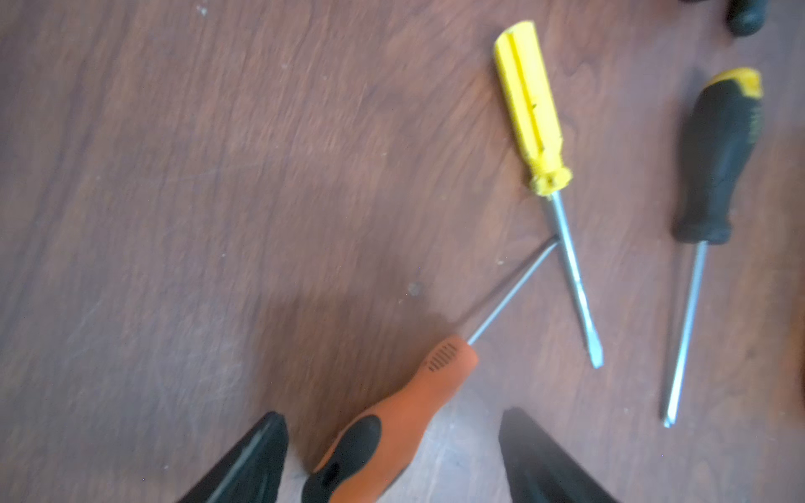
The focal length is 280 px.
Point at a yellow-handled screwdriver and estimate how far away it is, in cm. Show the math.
Pixel: (518, 56)
Opposite edges: (511, 27), (596, 368)
Span in pixels = √((596 − 511)² + (368 − 27)²) = 351 px
Real span ≈ 16.3 cm
Distance = focal length × real span ÷ span in pixels = 280 × 16.3 ÷ 351 = 13.0 cm
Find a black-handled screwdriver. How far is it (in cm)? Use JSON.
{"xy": [722, 126], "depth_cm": 14.9}
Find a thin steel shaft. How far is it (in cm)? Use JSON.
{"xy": [675, 392], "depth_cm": 16.7}
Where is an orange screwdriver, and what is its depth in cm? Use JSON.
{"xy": [373, 449], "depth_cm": 10.0}
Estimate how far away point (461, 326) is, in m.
0.133
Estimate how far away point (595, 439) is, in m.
0.156
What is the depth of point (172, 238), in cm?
10.3
